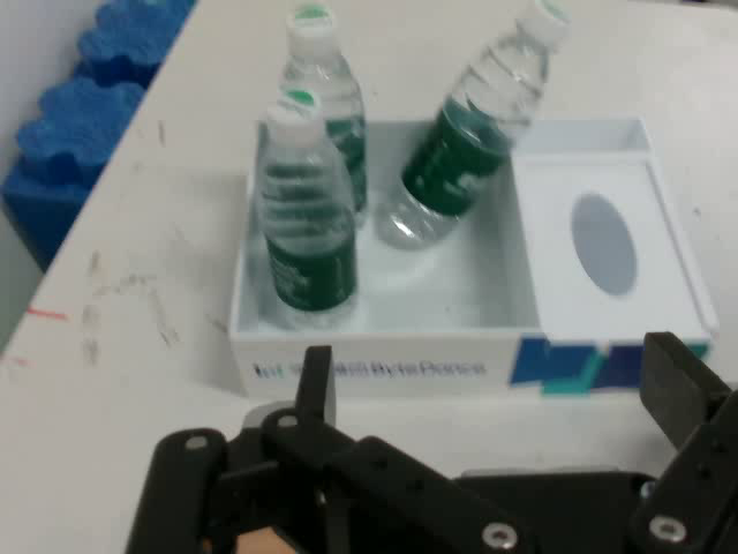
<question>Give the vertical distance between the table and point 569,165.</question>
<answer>Approximately 8.2 centimeters.</answer>
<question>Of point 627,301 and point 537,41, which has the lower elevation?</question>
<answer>Point 627,301.</answer>
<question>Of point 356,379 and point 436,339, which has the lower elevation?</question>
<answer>Point 356,379.</answer>
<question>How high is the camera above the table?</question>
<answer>Approximately 44.2 centimeters.</answer>
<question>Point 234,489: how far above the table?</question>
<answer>Approximately 31.8 centimeters.</answer>
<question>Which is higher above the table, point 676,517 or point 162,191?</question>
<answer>Point 676,517.</answer>
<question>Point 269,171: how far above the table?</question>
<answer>Approximately 16.0 centimeters.</answer>
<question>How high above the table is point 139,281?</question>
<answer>Approximately 0.0 centimeters.</answer>
